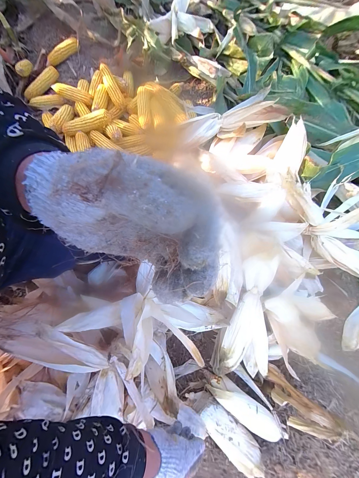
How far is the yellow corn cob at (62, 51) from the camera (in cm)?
99.1
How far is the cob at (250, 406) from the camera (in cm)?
51.4
